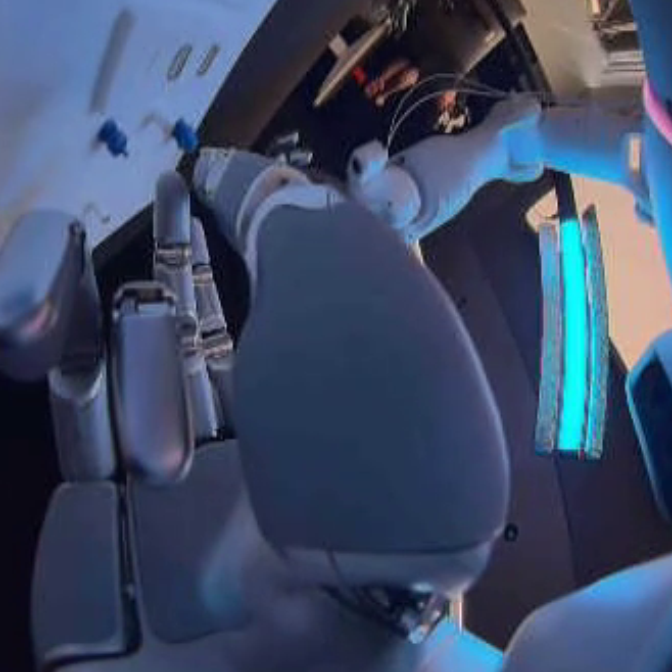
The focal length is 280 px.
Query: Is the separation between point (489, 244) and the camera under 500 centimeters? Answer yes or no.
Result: yes
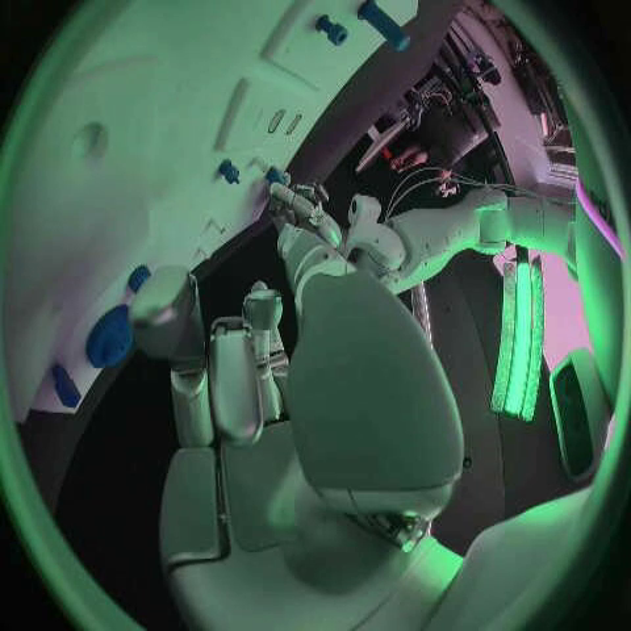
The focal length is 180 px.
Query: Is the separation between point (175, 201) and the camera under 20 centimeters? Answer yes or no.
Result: yes
